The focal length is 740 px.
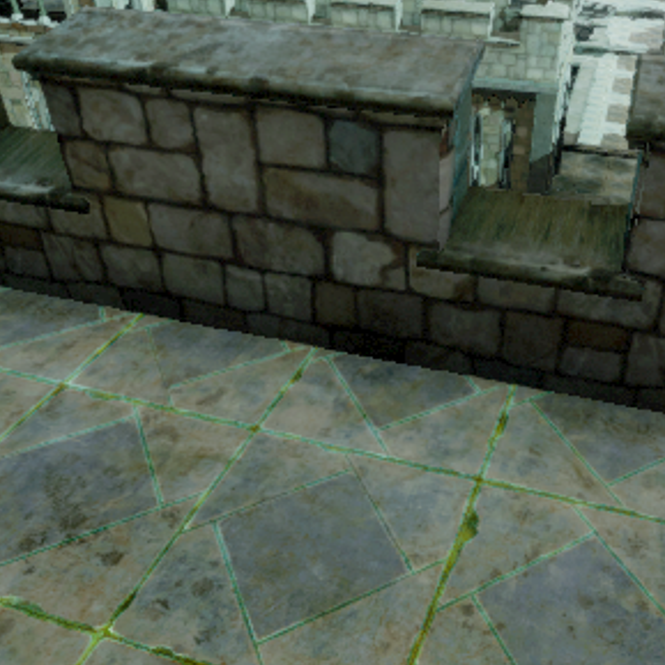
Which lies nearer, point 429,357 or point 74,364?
point 429,357

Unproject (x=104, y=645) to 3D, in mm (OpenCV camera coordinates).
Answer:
(-869, 1213, 3130)

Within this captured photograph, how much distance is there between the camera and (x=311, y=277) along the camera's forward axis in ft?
13.9

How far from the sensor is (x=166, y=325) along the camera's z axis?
4.80m

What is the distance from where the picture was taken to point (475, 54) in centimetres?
355

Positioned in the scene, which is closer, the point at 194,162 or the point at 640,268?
the point at 640,268

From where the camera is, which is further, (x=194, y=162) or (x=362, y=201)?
(x=194, y=162)

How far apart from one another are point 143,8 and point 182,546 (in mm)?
23477

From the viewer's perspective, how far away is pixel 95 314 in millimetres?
4949

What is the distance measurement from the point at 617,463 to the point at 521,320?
0.87m

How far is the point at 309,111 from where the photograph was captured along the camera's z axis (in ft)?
11.8

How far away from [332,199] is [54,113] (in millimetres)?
1649

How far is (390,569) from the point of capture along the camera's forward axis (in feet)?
10.7

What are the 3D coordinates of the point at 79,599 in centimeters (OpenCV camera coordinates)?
(-102, 109, 330)

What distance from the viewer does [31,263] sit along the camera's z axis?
5.02 meters

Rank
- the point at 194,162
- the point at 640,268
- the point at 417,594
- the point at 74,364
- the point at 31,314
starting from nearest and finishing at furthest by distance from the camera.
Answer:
the point at 417,594 < the point at 640,268 < the point at 194,162 < the point at 74,364 < the point at 31,314

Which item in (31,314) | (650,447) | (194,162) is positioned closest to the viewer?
(650,447)

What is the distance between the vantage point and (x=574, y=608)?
3.04m

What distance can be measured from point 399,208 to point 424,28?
752 inches

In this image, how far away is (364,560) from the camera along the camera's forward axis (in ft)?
10.9

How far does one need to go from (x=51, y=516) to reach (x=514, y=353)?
7.94ft

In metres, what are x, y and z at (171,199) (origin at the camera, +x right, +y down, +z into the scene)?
(-0.89, -0.77, 4.26)

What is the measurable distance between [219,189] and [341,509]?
1.82 meters
